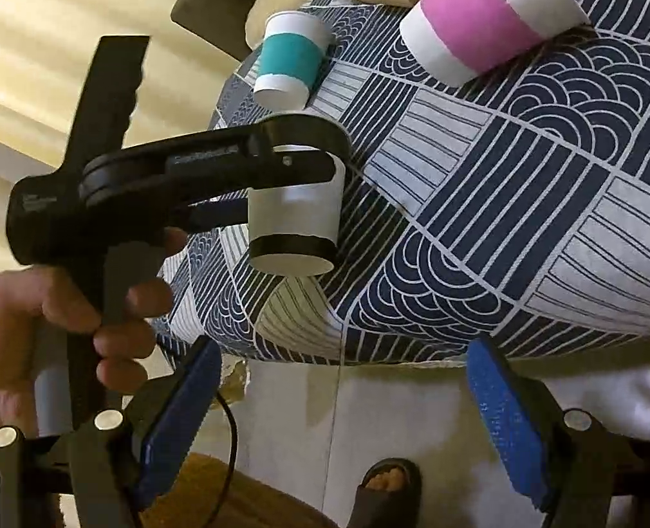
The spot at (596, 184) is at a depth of 5 inches.
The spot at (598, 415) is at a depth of 16 inches.
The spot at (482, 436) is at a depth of 21 inches.
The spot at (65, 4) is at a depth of 33 inches.
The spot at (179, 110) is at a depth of 43 inches.
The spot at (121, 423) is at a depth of 3 inches.
